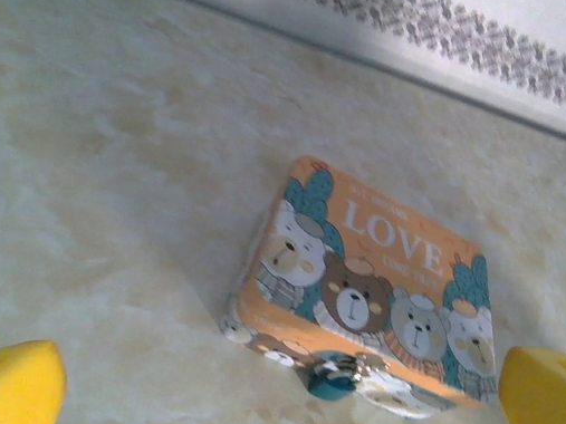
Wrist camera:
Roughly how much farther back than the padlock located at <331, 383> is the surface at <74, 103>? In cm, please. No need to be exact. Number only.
7

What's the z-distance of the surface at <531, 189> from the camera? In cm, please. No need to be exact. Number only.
60

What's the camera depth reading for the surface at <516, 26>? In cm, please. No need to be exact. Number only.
60

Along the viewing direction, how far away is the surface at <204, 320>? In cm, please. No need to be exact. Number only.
30

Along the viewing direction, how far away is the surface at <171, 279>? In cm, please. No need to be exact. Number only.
31

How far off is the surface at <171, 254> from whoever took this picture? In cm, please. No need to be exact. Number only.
32

